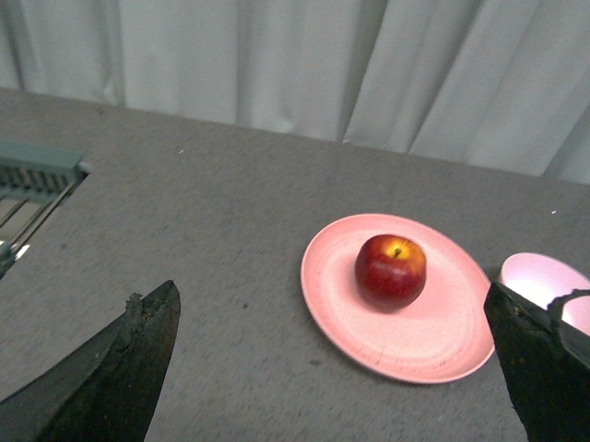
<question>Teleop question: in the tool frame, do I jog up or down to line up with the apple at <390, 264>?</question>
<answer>It's down.</answer>
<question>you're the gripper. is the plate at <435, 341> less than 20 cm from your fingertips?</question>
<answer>no</answer>
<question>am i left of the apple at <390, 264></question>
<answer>yes</answer>
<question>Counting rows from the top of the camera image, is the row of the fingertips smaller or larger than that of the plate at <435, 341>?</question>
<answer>The row number is smaller for the fingertips.</answer>
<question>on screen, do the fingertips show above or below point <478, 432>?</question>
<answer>The fingertips appear above point <478, 432> in the image.</answer>
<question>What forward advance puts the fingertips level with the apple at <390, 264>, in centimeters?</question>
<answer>The apple at <390, 264> is 22.4 cm ahead.</answer>
